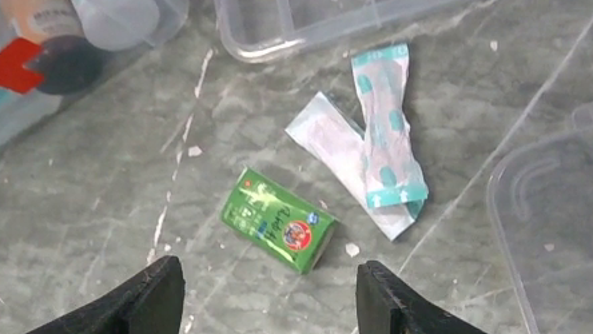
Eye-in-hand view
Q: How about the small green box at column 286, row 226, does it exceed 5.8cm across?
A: nope
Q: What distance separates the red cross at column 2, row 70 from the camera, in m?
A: about 0.284m
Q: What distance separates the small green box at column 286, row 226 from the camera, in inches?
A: about 10.8in
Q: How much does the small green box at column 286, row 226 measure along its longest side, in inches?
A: about 2.3in
